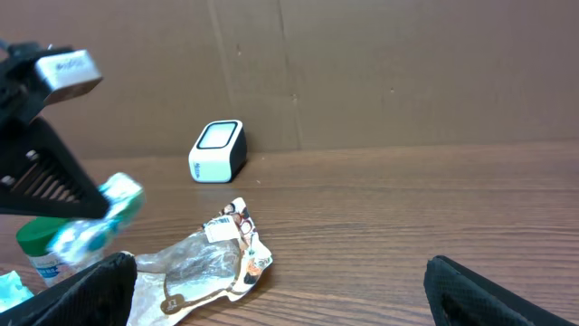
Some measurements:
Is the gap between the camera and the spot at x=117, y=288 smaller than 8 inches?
Yes.
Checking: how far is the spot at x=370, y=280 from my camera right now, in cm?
It's roughly 31.2 centimetres from the lens.
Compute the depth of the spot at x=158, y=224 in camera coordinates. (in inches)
18.7 inches from the camera.
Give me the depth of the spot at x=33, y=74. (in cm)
About 20.5 centimetres.
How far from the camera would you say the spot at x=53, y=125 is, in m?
The spot at x=53, y=125 sits about 0.841 metres away.
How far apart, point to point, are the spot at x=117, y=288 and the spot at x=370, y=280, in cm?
28.0 centimetres
